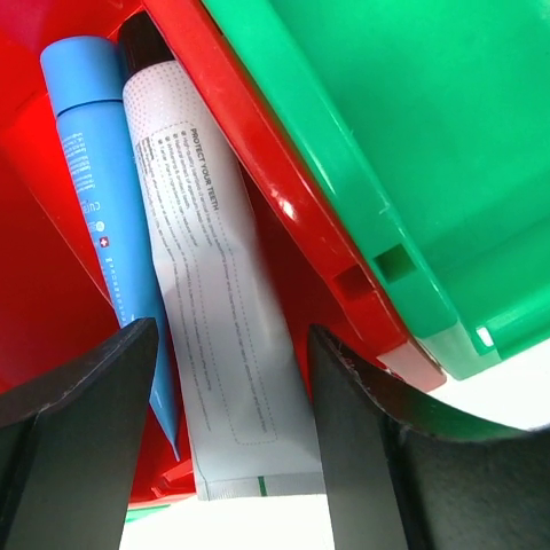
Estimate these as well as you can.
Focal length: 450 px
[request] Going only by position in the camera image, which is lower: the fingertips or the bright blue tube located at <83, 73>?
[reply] the fingertips
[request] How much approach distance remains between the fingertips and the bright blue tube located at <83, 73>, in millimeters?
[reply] about 62 millimeters
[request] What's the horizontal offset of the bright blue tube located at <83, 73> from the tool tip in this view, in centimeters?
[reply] left 4.9 centimeters
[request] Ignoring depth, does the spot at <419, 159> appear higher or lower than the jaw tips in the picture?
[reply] higher
